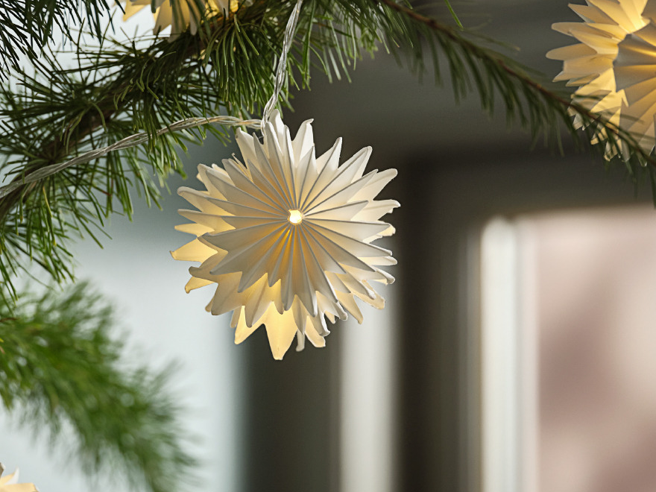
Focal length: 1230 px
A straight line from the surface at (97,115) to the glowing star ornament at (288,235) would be 9.4 centimeters long.
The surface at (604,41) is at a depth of 31.9 centimeters.
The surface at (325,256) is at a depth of 31.7 centimeters.
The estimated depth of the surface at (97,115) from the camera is 38.7 centimeters.
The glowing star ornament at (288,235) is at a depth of 32.4 centimeters.
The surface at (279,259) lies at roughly 32.1 centimeters from the camera.
